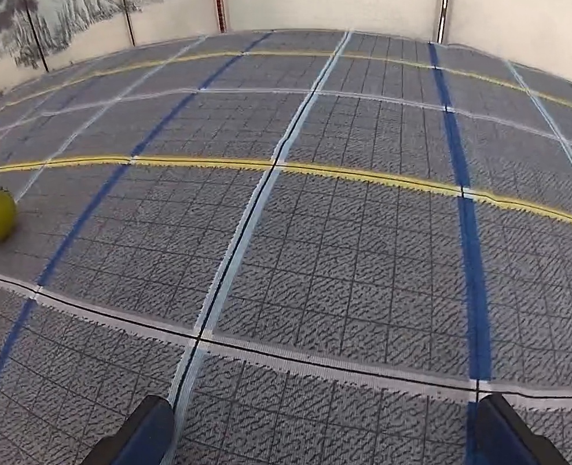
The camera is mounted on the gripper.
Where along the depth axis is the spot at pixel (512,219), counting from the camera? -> 15.9 centimetres
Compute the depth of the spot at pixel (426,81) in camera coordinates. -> 28.7 centimetres
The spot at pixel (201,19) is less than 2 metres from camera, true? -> yep
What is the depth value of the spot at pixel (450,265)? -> 14.1 centimetres
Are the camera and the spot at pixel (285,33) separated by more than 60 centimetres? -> nope
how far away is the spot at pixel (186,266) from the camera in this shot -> 15.4 centimetres
